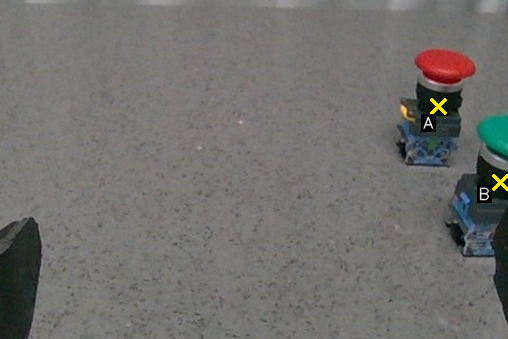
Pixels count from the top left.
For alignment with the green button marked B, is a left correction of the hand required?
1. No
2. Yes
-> 1
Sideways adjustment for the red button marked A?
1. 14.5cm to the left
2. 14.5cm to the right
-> 2
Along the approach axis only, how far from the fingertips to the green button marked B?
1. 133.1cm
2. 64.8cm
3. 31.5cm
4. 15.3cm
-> 4
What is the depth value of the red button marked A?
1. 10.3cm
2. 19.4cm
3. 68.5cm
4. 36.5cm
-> 4
